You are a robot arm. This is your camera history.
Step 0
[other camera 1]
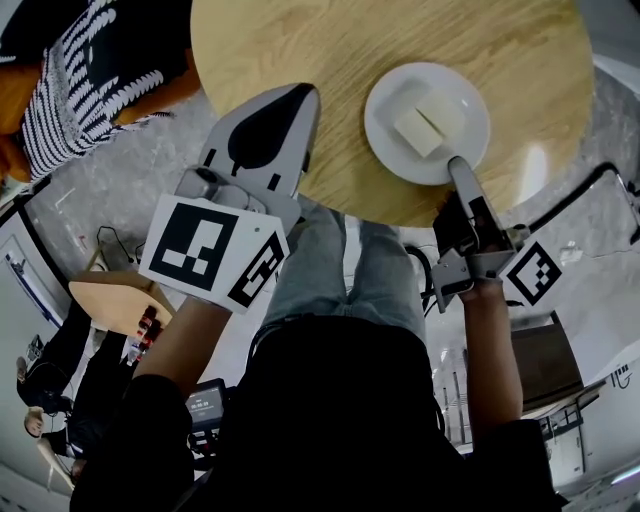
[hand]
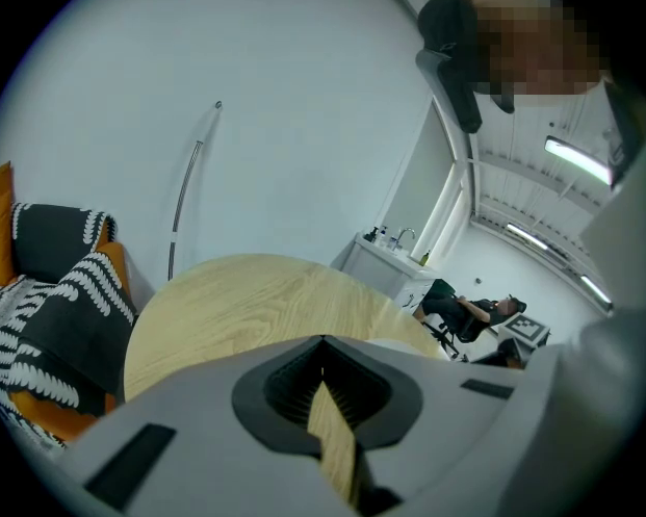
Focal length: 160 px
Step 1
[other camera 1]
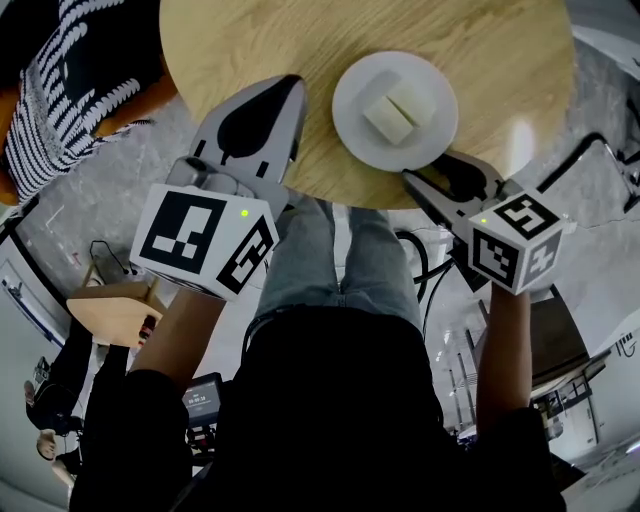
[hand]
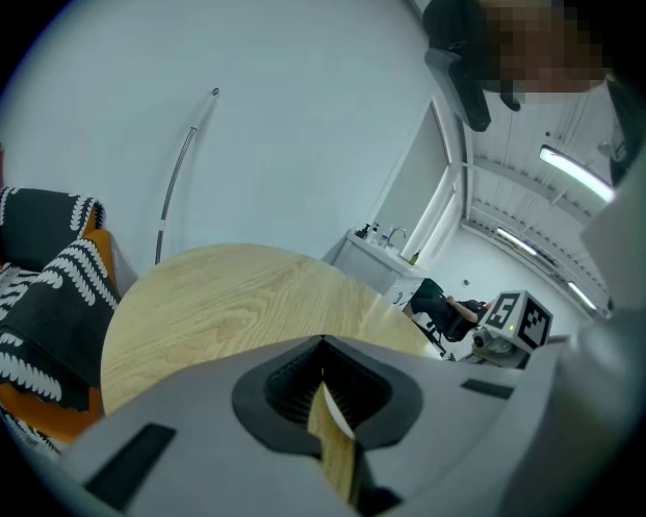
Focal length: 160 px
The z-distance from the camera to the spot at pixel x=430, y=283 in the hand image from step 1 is 2223 mm.
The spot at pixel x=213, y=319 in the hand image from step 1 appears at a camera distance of 161 mm.
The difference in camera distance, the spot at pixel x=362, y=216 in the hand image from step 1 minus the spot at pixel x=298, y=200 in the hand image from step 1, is 354 mm.
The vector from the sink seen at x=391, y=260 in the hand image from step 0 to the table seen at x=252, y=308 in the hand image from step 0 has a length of 855 mm.
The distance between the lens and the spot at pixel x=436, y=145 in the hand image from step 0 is 1405 mm.
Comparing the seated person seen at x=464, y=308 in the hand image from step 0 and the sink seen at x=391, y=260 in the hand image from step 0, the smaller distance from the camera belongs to the sink.
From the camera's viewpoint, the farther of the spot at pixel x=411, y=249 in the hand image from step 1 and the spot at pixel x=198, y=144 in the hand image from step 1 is the spot at pixel x=411, y=249 in the hand image from step 1.
